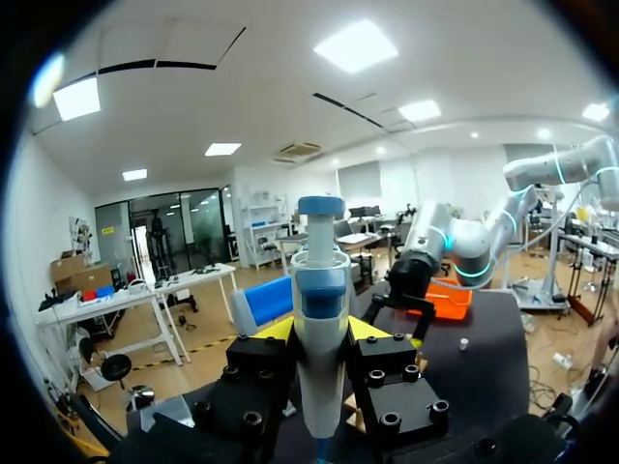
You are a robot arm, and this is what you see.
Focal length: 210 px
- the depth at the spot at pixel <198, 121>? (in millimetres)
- around 2052 millimetres
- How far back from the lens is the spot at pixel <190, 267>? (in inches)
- around 192.6 inches
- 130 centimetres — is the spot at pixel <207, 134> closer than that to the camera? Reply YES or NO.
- NO
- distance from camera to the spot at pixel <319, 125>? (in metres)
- around 3.056 metres
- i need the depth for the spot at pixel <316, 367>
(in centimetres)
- around 9.1 centimetres
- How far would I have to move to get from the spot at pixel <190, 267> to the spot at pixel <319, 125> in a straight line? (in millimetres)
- around 4858 millimetres
